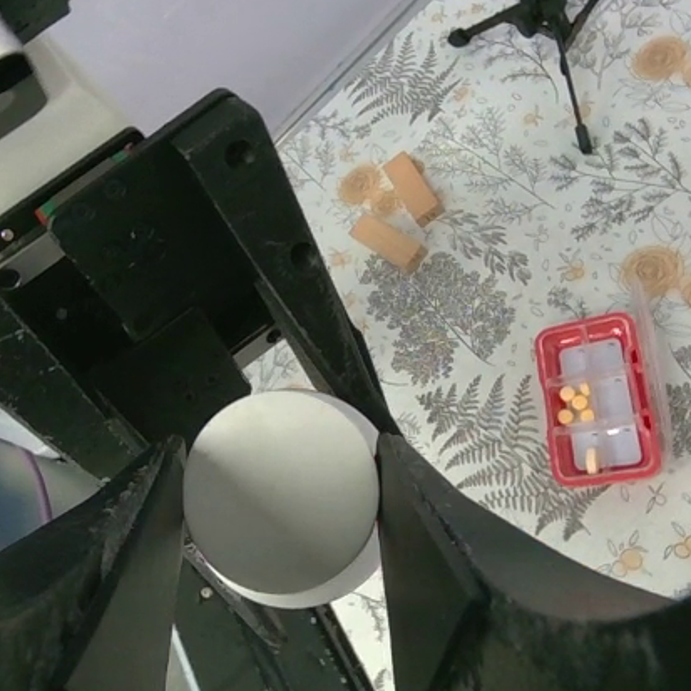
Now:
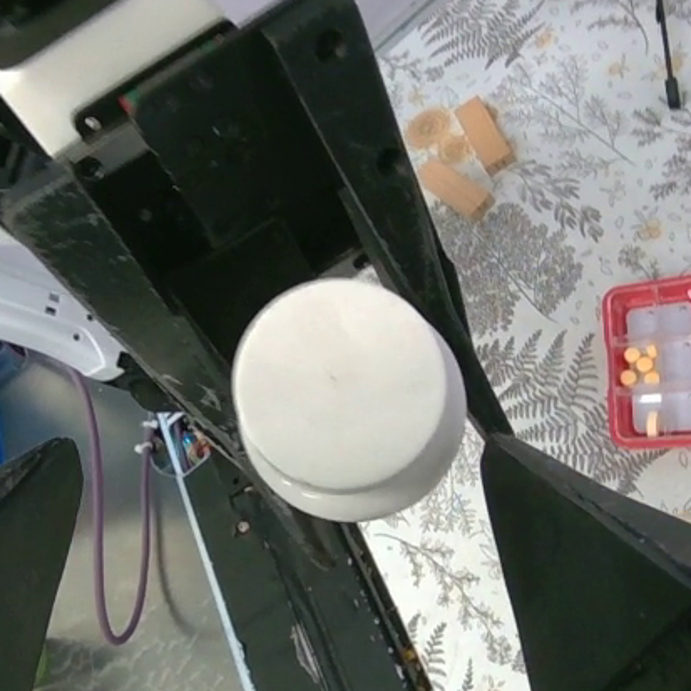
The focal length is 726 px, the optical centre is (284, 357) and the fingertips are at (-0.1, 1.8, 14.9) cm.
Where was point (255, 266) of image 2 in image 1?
[174, 354]
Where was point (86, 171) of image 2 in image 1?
[4, 282]
